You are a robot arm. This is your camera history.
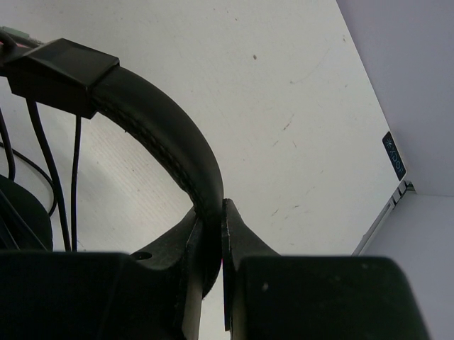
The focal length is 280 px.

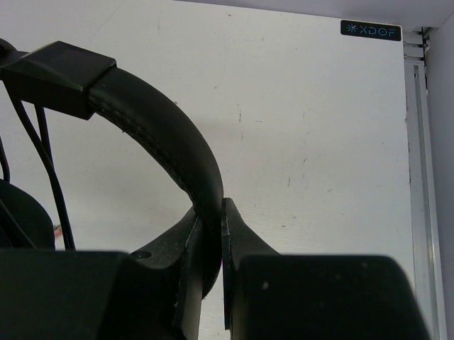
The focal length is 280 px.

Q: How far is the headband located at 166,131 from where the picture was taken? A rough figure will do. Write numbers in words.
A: Nine centimetres.
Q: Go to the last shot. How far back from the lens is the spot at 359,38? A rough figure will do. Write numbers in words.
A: Fifty centimetres.
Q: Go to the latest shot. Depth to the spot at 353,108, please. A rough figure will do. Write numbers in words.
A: Forty-six centimetres.
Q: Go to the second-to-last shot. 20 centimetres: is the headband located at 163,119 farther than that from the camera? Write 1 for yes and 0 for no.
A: 0
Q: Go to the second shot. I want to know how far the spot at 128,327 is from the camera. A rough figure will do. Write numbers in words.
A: Four centimetres.
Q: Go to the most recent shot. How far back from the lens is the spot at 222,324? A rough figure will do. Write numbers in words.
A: Thirty-eight centimetres.
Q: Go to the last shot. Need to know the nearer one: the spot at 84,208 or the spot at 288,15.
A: The spot at 84,208.
